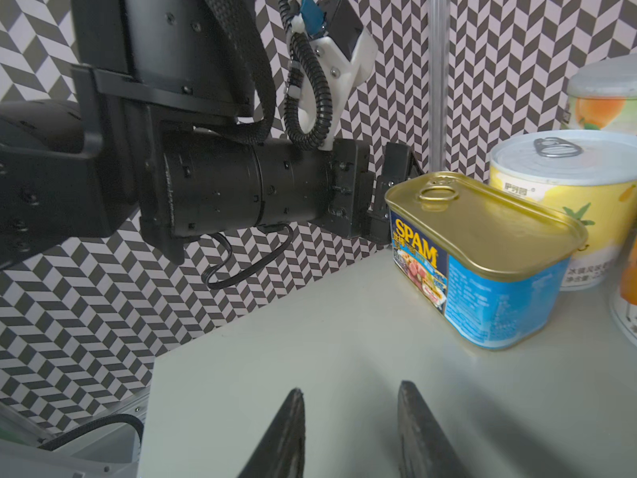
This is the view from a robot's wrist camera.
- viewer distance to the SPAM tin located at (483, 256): 110 mm
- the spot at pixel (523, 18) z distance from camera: 451 mm
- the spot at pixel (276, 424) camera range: 72 mm
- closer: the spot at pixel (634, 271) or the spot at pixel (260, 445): The spot at pixel (260, 445)
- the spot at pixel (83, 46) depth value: 129 mm
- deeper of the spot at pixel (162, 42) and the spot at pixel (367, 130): The spot at pixel (367, 130)
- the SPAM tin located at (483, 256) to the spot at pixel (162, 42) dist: 166 mm
